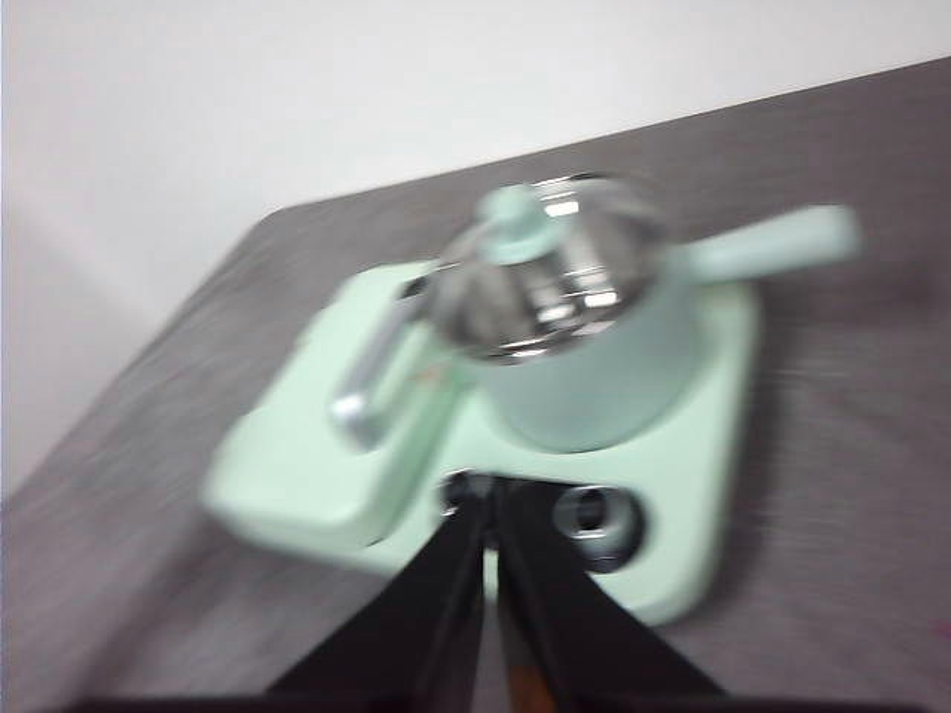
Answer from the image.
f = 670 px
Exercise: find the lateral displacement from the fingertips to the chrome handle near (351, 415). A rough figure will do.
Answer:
0.08 metres left.
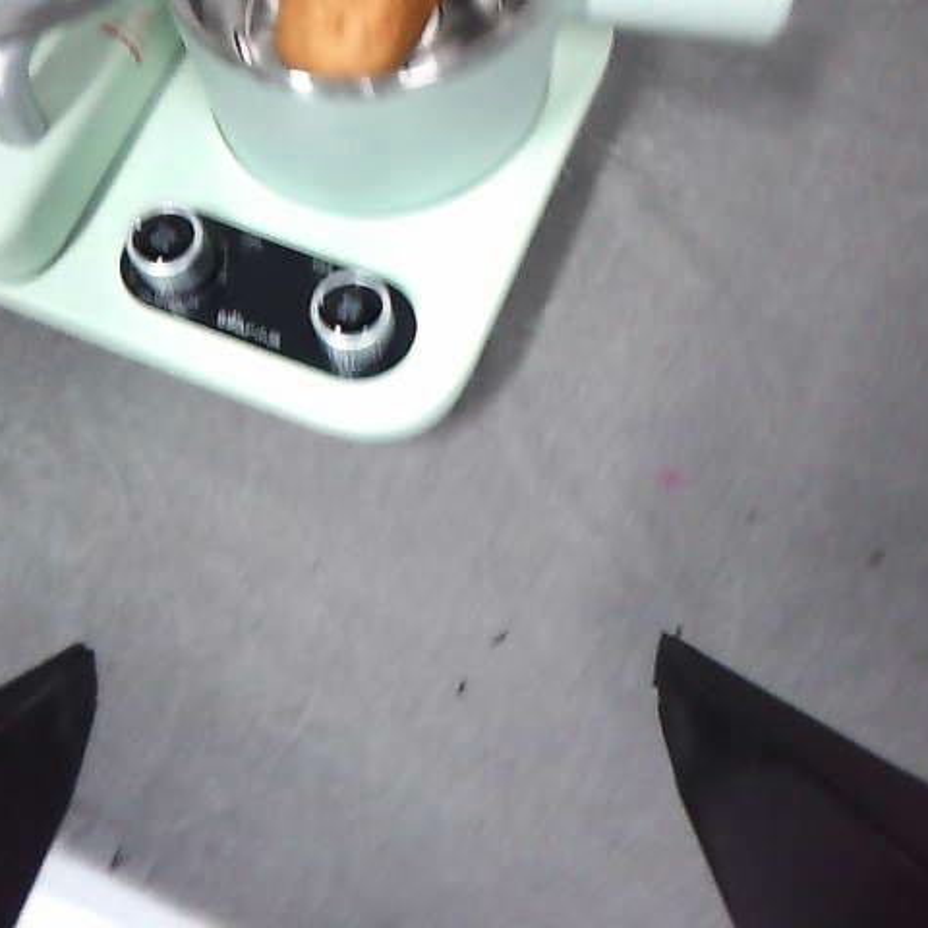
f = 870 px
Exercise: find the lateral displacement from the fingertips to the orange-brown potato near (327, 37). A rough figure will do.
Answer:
0.02 metres left.
